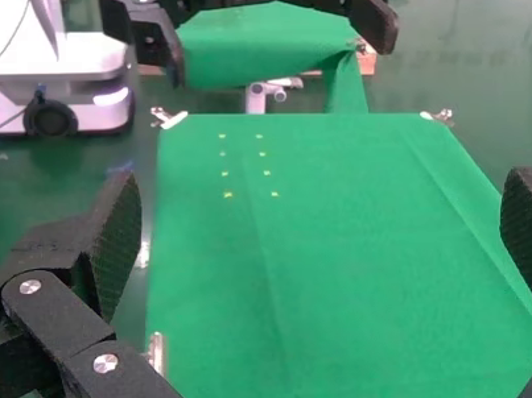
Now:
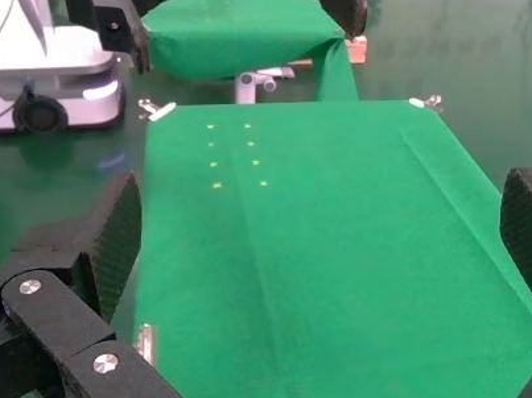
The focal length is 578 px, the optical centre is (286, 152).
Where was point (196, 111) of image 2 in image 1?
[207, 120]
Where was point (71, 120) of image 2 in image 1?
[81, 125]
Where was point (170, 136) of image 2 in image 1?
[182, 144]
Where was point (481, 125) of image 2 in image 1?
[489, 139]
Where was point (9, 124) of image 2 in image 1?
[20, 128]
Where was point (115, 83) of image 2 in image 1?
[125, 90]
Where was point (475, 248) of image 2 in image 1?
[486, 263]
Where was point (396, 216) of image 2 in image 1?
[407, 230]
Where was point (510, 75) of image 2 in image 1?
[518, 90]
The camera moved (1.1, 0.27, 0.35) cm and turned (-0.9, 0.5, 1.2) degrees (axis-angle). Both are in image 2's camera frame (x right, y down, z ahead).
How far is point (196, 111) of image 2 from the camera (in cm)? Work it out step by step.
In image 1: (207, 120)
Lens distortion: small
Corrected for the turn = (207, 120) rotated by (0.9, -0.5, -1.2) degrees = (201, 113)
Shift in x = 201 - 196 = 5 px, too small to triangulate
Estimated depth ≈ 108.2 cm
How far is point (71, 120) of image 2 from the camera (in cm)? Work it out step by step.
In image 1: (81, 125)
Lens distortion: small
Corrected for the turn = (81, 125) rotated by (0.9, -0.5, -1.2) degrees = (75, 120)
Shift in x = 75 - 71 = 4 px, too small to triangulate
Estimated depth ≈ 185.2 cm
